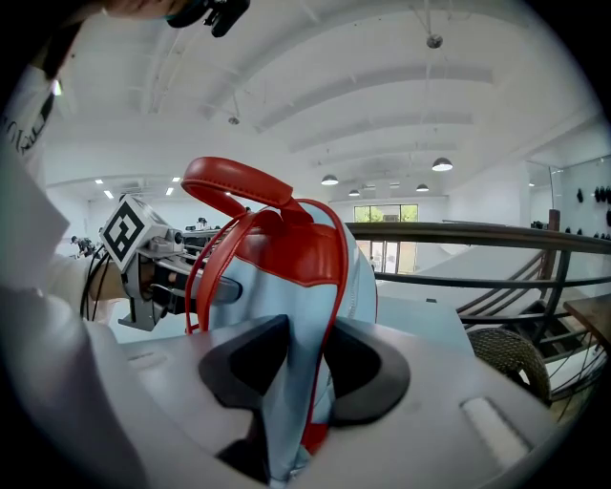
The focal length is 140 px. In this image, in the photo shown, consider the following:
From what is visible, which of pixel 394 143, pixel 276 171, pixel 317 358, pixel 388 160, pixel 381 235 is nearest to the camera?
pixel 317 358

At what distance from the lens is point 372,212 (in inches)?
267.13

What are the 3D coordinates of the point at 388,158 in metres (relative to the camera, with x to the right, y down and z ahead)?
(2.856, -2.974, 4.236)

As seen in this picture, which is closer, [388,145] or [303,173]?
[388,145]

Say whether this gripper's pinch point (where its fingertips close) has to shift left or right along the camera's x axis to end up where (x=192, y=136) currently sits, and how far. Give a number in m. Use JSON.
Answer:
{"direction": "left", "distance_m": 2.756}

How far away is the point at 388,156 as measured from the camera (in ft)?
13.474

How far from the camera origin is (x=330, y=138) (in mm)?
3576

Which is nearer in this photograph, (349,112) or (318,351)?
(318,351)

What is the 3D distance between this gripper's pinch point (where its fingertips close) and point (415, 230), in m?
0.548

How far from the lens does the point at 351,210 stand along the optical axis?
7160mm

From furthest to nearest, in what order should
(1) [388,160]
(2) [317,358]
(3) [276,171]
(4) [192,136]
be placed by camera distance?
(3) [276,171], (1) [388,160], (4) [192,136], (2) [317,358]

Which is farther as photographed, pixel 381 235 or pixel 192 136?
pixel 192 136

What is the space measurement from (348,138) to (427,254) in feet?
19.786

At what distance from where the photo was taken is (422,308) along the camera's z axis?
0.404 metres

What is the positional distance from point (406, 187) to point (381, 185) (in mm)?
1246

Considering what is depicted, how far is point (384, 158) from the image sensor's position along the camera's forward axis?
426.4 centimetres

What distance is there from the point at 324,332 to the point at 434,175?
743.6cm

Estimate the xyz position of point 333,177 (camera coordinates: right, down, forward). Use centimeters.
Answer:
(75.6, -183.4, 378.2)

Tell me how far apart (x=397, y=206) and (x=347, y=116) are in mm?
5048

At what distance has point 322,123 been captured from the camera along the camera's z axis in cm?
300.4

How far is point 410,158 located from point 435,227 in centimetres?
551.7

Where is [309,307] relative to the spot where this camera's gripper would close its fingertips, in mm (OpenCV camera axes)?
(10, -1, 5)

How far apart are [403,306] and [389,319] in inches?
3.98

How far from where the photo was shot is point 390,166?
475.6cm

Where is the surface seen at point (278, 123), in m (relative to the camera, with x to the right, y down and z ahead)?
(-0.689, -2.911, 2.900)

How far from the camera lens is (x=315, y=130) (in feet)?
10.676

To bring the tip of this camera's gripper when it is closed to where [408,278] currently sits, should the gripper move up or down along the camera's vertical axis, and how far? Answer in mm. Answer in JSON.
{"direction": "down", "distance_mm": 94}
